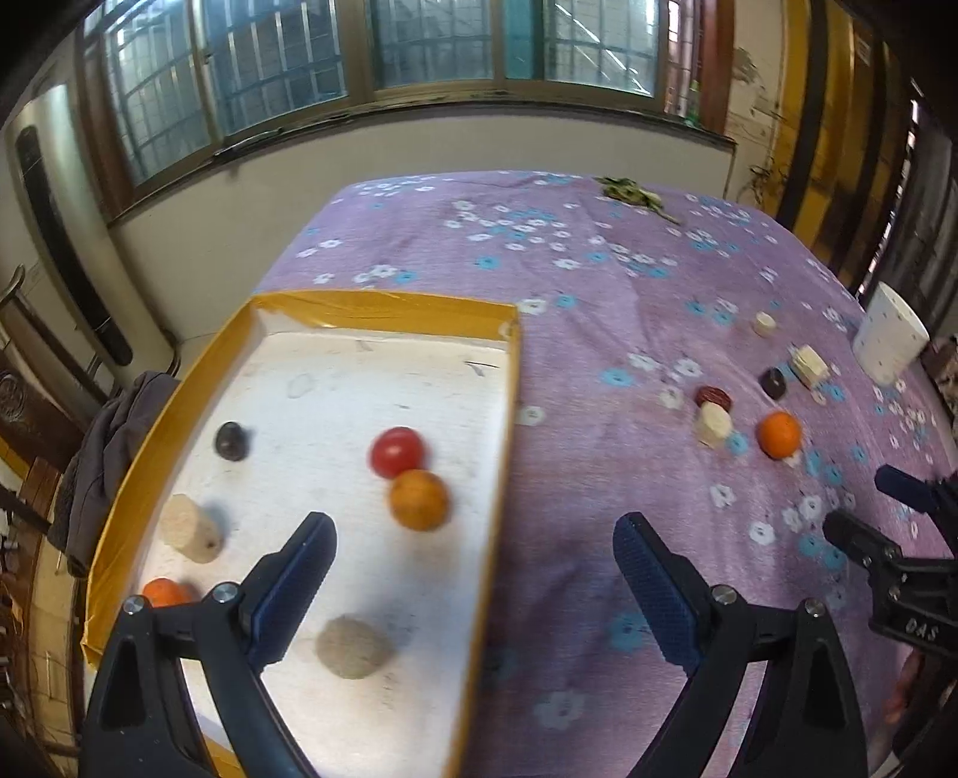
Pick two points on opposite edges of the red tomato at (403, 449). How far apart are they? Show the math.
Actual size ≈ 3.3 cm
Endpoints: (368, 461), (425, 443)
Size in the image = √((425 - 368)² + (461 - 443)²) = 60 px
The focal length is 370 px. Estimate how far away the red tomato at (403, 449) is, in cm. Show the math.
Depth = focal length · actual size / size in the image = 370 · 3.3 / 60 = 20.4 cm
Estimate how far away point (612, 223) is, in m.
0.422
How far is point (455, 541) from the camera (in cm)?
18.6
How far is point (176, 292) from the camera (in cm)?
129.4
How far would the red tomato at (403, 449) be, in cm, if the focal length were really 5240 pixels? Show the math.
Depth = focal length · actual size / size in the image = 5240 · 3.3 / 60 = 288.2 cm
